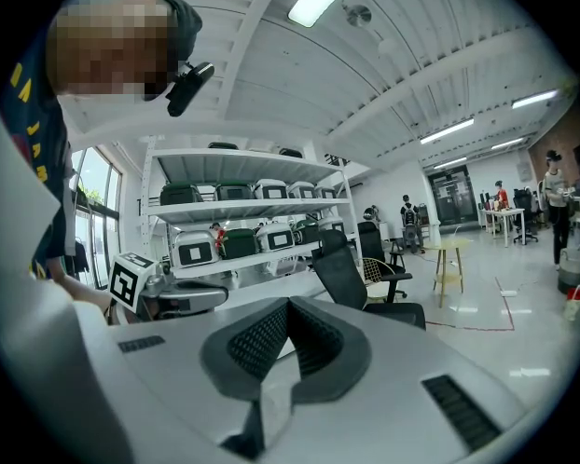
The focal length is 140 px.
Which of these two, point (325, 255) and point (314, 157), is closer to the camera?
point (325, 255)

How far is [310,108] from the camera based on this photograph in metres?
1.710

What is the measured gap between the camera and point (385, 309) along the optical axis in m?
0.908

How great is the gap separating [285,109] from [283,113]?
80 mm

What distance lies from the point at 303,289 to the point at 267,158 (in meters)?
1.237

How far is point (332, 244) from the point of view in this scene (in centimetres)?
97.5

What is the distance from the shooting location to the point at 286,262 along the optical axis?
2040 millimetres

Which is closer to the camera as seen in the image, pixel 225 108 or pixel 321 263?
pixel 321 263

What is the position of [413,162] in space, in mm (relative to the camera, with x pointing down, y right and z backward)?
(-2326, 4162, -3573)

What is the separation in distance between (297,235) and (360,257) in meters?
0.889

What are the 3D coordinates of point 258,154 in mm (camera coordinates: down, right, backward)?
(-666, -268, -1106)

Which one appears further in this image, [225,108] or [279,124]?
[279,124]

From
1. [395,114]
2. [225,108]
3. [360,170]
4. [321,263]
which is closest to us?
[321,263]

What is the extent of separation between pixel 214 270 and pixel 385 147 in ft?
14.792

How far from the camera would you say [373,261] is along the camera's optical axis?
155.8 centimetres

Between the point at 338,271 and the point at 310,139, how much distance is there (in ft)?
7.450

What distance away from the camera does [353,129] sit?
204.3 centimetres

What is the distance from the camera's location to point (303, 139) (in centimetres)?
216.8

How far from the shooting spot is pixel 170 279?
7.65 inches

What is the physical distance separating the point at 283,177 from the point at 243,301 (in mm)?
1409

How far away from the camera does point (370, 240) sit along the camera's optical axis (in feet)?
6.778

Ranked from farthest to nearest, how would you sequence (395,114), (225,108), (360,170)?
(360,170)
(395,114)
(225,108)

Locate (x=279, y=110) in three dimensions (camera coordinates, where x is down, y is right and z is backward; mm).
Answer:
(-1753, -156, -1662)
